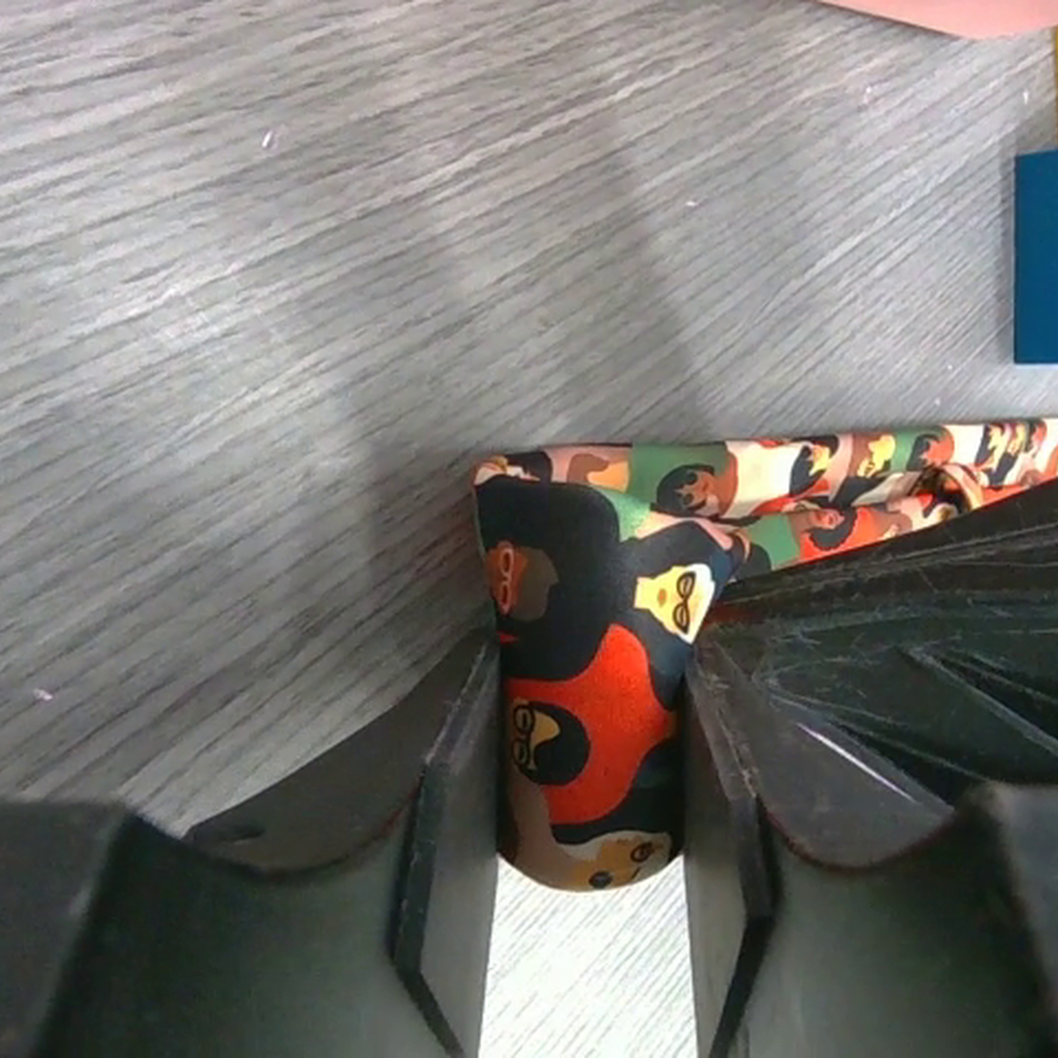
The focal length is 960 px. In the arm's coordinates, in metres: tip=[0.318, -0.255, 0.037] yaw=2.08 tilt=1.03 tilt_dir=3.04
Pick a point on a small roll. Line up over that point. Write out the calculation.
Small roll: pixel (591, 662)
Spot straight below the gripper: (491, 627)
Offset right in the picture ~ -0.019 m, ignoring height (the point only appears right of the landing spot because of the viewpoint)
Offset up in the picture ~ 0.004 m
Picture right, in the arm's axes = (cos(yaw), sin(yaw)) = (cos(2.08), sin(2.08)) = (-0.487, 0.873)
Picture up, in the arm's axes = (-sin(yaw), cos(yaw)) = (-0.873, -0.487)
Move = offset right * picture right + offset up * picture up = -0.019 * (-0.487, 0.873) + 0.004 * (-0.873, -0.487) = (0.006, -0.019) m
New position = tip + move = (0.318, -0.255) + (0.006, -0.019) = (0.324, -0.274) m
Length of the move = sqrt(0.006**2 + (-0.019)**2) = 0.01992 m
Lined up already (within 0.02 m)? 0.01992 < 0.02, so yes
